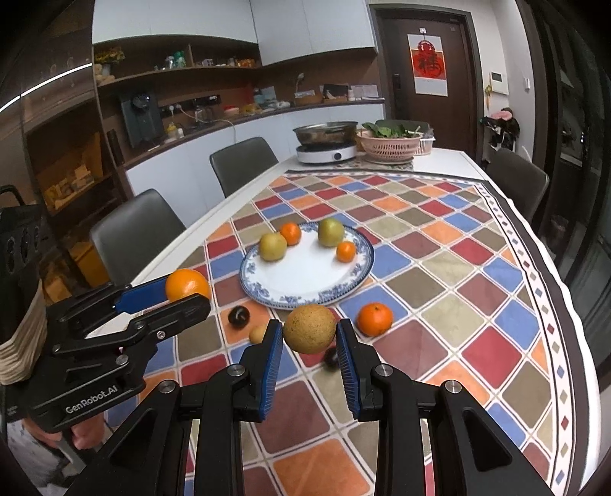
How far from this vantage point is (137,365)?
7.7 centimetres

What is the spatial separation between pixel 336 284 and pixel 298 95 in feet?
7.36

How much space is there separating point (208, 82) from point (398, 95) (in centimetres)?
173.4

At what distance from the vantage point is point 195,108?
1.34 metres

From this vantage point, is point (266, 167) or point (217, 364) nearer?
point (217, 364)

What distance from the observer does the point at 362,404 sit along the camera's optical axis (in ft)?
0.21

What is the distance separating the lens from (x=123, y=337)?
0.08m

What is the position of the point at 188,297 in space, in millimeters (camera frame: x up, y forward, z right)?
(-21, 127, -72)

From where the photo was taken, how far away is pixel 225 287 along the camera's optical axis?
37.0 centimetres

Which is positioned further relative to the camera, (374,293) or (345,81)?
(345,81)

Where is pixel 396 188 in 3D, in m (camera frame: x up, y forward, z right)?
(0.201, 0.582, 0.236)

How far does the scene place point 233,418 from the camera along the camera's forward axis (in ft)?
0.18

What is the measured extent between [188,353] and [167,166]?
3.411 ft

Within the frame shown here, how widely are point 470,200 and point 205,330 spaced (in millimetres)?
645

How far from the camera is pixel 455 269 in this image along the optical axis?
0.32 m

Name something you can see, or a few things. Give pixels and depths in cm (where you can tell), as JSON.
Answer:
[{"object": "brown round fruit", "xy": [309, 334], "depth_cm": 10.9}, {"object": "small tan fruit", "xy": [258, 333]}, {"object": "chequered cloth", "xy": [458, 267], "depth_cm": 31.8}, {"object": "blue-rimmed white plate", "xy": [306, 282], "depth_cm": 34.7}, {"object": "tangerine", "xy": [375, 319], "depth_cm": 24.4}, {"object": "dark fruit", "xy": [239, 317], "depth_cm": 28.8}]

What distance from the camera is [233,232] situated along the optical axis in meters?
0.52
